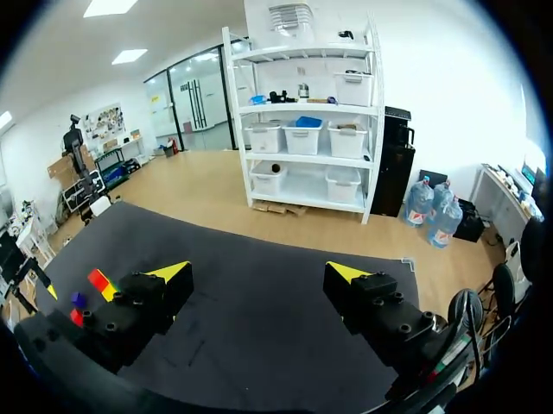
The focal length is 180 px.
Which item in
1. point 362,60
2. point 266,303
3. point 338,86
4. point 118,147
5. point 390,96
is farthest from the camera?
point 118,147

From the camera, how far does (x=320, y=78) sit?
135.8 cm

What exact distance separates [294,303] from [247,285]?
9.9 centimetres

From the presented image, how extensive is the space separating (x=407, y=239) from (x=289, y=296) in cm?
149.0

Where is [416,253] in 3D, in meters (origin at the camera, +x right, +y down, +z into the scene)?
(1.228, 0.429, 1.044)

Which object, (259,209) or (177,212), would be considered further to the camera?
(177,212)

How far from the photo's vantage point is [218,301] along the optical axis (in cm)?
30.3

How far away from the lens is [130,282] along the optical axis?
0.201 ft

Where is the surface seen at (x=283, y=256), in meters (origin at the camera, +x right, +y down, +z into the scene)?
(0.044, 0.124, 0.386)

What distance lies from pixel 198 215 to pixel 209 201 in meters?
0.27

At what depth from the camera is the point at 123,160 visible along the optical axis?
3258 mm

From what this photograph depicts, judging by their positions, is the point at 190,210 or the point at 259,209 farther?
the point at 190,210

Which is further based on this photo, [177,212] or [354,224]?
[177,212]

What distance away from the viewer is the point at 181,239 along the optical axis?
0.46 meters

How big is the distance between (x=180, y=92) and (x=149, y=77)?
3.849 feet

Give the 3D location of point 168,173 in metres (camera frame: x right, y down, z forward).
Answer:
(-1.739, -0.486, 3.004)

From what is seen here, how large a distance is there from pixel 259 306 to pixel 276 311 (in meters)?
0.03

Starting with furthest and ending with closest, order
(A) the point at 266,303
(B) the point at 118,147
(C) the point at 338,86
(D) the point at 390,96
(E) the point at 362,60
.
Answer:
(B) the point at 118,147 → (D) the point at 390,96 → (E) the point at 362,60 → (C) the point at 338,86 → (A) the point at 266,303

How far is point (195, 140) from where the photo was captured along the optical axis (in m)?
3.94

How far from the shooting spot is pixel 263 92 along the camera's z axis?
1.66m

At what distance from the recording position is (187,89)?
3.22 meters

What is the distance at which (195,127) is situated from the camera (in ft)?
12.29

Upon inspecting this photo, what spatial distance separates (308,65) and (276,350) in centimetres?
191.0
